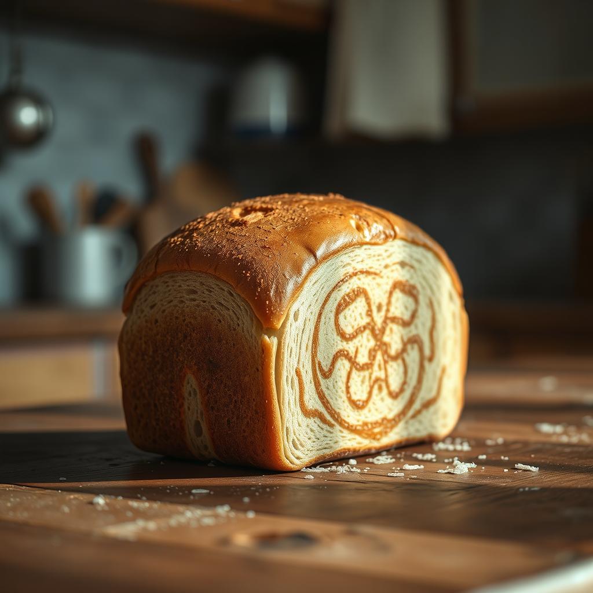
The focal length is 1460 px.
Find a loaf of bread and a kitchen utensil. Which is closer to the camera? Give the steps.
Loaf of bread: pixel (292, 335), depth ≈ 66.8 cm
Kitchen utensil: pixel (152, 194), depth ≈ 186.9 cm
Comparison: 66.8 < 186.9
Closer to the camera: loaf of bread
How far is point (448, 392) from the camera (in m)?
0.763
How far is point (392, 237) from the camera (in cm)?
72.6
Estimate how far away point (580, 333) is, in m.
1.495
